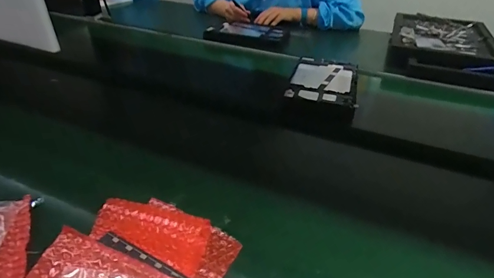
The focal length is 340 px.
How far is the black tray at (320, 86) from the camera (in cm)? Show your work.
Edges: (283, 93), (356, 93)
True size ≈ 17.1 cm
Size in pixels = 356 - 283 = 73 px
Distance = focal length · true size / size in pixels = 340 · 17.1 / 73 = 79.6 cm
